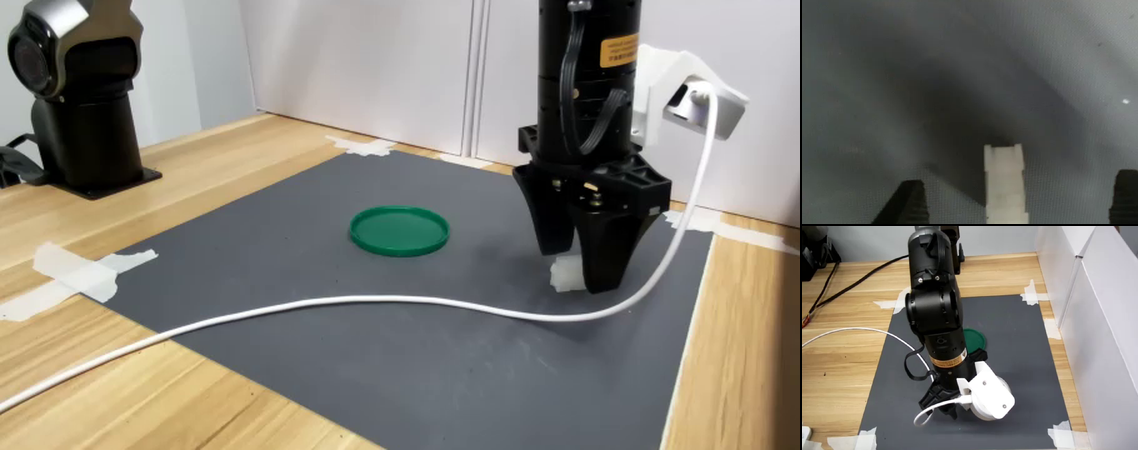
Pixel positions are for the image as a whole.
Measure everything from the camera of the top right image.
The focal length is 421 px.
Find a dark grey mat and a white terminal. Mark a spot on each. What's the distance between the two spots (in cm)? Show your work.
Dark grey mat: at (991, 28), depth ≈ 11.4 cm
White terminal: at (1007, 199), depth ≈ 11.2 cm
Gap in the image plane ≈ 4.6 cm
Depth gap = 11.4 − 11.2 = 0.2 cm
Straight-line distance = √(gap in the image plane² + depth gap²) = √(4.6² + 0.2²) = 4.6 cm
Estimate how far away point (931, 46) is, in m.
0.116
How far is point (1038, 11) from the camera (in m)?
0.112
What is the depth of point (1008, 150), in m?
0.122
